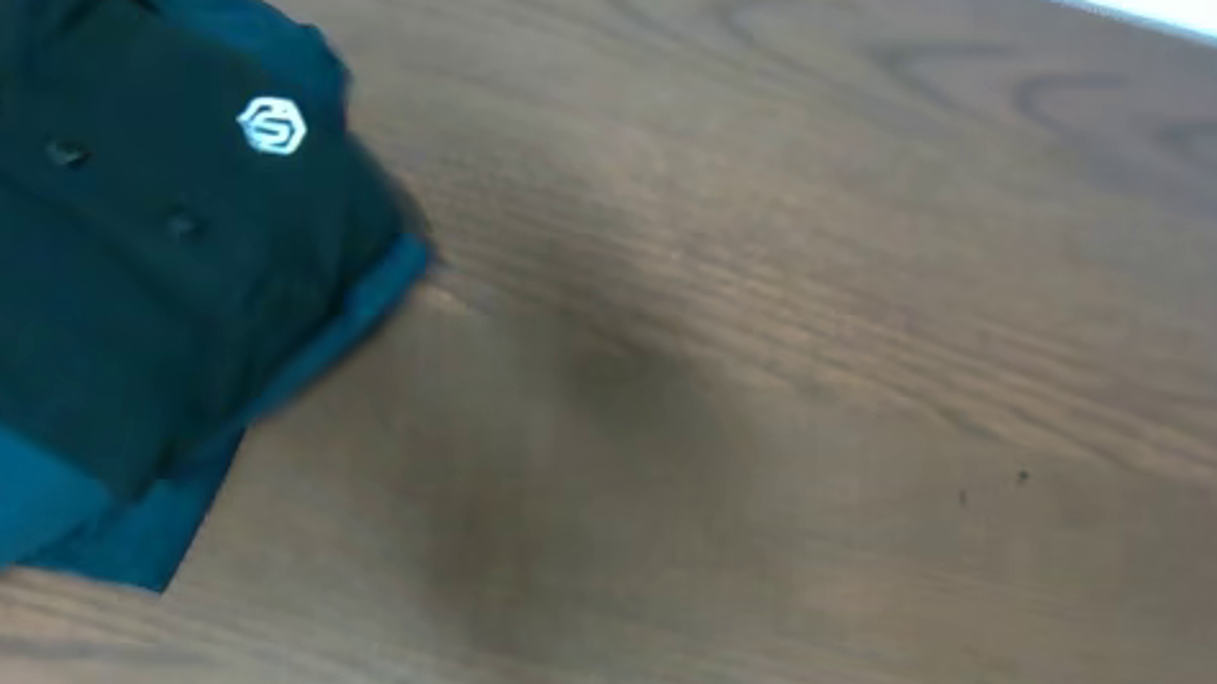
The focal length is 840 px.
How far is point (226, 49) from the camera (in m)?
0.315
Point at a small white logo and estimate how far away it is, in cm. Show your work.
Pixel: (272, 124)
Edge pixels: (242, 126), (306, 126)
Size in the image = 306 - 242 = 64 px
Actual size: about 2.3 cm
Depth = focal length * actual size / size in the image = 840 * 2.3 / 64 = 30.2 cm
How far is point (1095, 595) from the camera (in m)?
0.418
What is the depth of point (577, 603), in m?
0.374
